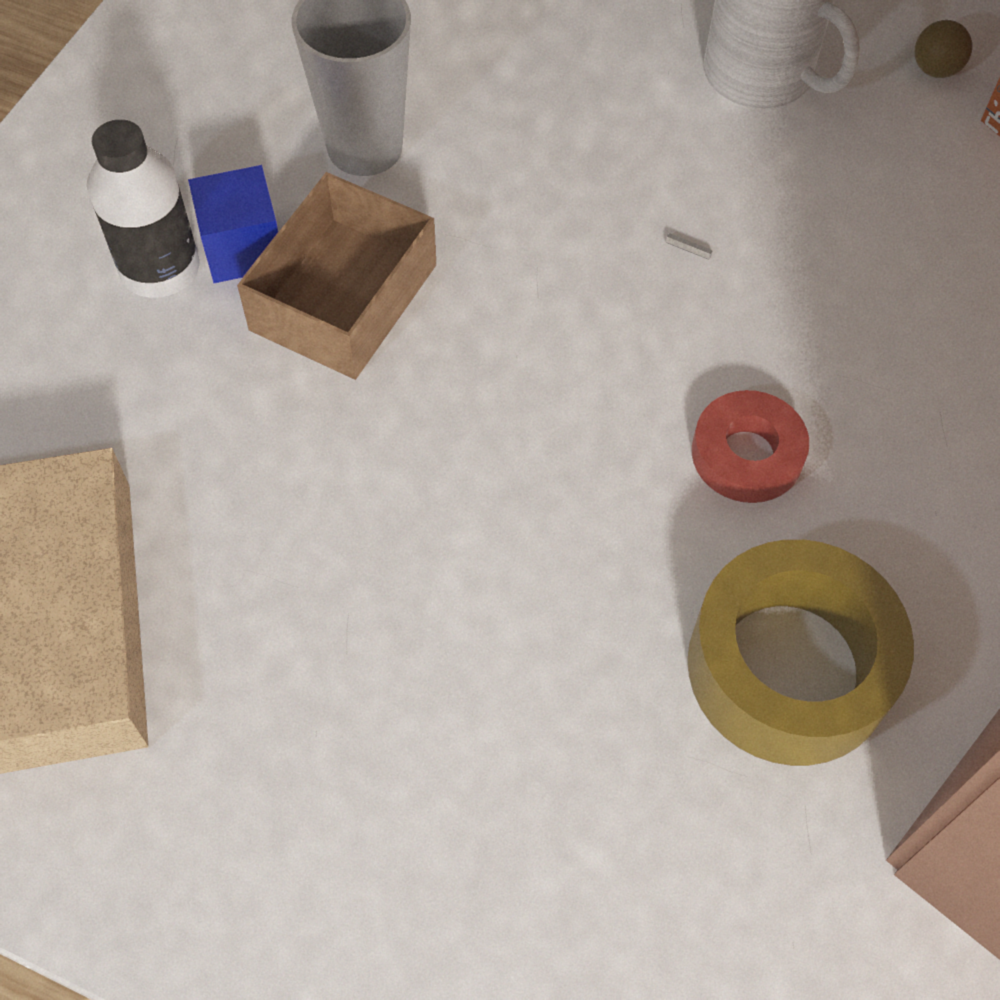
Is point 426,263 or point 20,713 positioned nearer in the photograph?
point 20,713

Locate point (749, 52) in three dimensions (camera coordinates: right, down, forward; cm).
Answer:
(17.1, -30.7, 93.8)

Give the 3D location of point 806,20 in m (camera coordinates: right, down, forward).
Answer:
(0.205, -0.320, 0.912)

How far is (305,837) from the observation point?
2.374 feet

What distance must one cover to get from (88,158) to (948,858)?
0.71 metres

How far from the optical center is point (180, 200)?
849 mm

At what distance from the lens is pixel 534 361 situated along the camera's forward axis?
0.87 meters

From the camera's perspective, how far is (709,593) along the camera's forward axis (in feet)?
2.43

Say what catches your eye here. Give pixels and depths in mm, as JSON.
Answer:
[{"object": "bottle", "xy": [141, 212], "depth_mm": 822}]

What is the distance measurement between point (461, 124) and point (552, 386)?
0.753 feet

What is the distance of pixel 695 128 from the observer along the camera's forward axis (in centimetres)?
96.9

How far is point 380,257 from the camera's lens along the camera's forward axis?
90.6 cm

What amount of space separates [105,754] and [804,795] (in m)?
0.38

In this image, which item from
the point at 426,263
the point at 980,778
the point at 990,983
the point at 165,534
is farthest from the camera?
the point at 426,263

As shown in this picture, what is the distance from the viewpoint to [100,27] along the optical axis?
1.01 metres

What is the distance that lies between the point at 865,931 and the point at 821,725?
108 millimetres

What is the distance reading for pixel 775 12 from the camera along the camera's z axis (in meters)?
0.90

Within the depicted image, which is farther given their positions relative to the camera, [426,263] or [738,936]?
[426,263]
